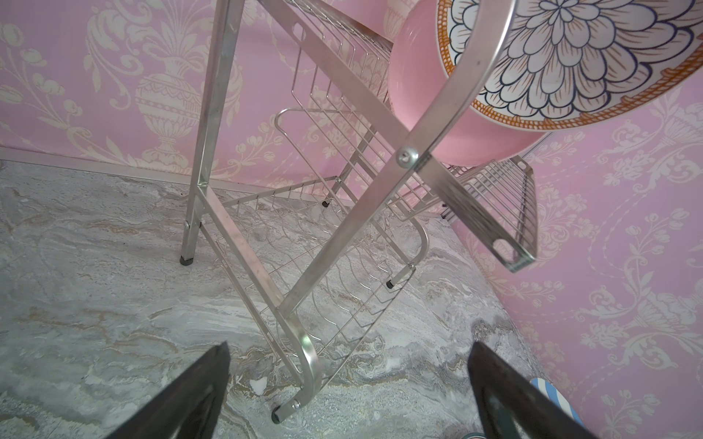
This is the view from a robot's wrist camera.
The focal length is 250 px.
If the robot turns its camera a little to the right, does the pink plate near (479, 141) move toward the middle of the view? yes
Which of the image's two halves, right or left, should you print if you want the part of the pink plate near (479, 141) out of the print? left
